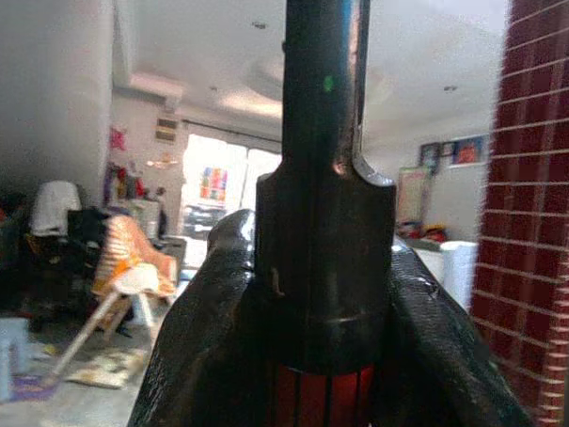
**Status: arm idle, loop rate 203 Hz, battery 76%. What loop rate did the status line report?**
The reported loop rate is 203 Hz.

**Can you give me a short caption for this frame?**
A black gripper in front of a cluttered room with a bright window at the back.

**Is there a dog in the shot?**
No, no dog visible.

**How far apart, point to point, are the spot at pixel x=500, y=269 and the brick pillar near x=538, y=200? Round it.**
My estimate is 13 cm.

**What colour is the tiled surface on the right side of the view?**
The tiled surface is dark red with pale grout lines.

